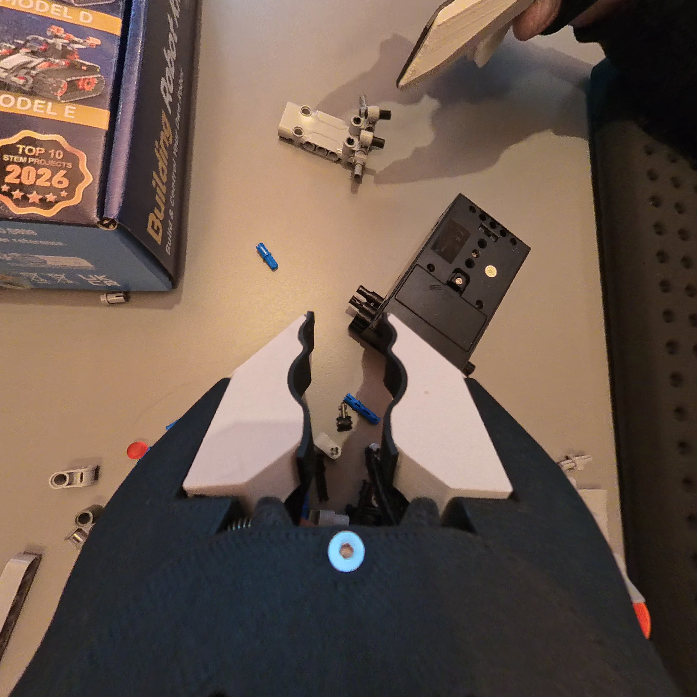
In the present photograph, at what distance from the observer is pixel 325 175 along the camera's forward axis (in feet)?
0.617

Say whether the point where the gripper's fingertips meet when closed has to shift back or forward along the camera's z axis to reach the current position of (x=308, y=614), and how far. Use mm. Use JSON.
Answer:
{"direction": "back", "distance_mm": 109}

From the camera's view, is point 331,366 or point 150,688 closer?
point 150,688

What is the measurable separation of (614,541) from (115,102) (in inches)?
13.61

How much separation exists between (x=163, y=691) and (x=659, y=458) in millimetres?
265

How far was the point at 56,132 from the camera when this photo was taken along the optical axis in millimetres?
103

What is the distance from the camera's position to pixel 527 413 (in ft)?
0.622

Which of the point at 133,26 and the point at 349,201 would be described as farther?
the point at 349,201

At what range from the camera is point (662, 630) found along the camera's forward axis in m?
0.170

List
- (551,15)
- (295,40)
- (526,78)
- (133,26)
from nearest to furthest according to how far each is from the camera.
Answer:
1. (133,26)
2. (551,15)
3. (295,40)
4. (526,78)

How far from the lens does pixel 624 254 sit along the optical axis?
209mm

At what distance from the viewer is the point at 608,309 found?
0.694 feet

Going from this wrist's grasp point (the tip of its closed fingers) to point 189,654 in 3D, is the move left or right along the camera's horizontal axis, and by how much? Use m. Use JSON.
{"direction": "left", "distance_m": 0.021}

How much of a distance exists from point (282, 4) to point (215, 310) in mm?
221

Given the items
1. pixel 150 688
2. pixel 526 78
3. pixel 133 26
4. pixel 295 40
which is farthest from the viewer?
pixel 526 78

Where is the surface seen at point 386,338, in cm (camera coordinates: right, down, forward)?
(1.6, -0.4, 12.6)

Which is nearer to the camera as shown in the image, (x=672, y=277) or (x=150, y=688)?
(x=150, y=688)

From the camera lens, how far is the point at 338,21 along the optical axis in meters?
0.208

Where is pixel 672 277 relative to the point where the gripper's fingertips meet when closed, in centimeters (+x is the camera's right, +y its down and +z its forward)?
(22.7, -3.4, 5.3)

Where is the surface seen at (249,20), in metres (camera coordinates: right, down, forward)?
(-0.066, -0.218, 0.194)

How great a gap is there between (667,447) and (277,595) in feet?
0.835

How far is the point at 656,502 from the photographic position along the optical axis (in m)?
0.181

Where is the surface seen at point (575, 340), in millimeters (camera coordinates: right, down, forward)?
(160, -6, 206)

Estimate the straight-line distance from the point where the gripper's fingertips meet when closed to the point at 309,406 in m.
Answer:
0.054

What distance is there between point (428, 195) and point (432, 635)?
22.1 centimetres

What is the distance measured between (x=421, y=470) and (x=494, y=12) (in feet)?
0.619

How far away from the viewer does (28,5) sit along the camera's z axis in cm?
10.8
